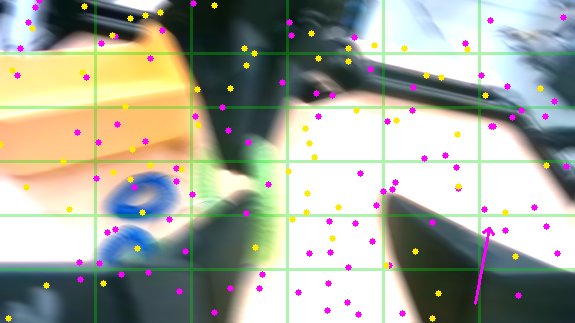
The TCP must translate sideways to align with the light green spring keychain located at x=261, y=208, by 2.0 centimetres left.
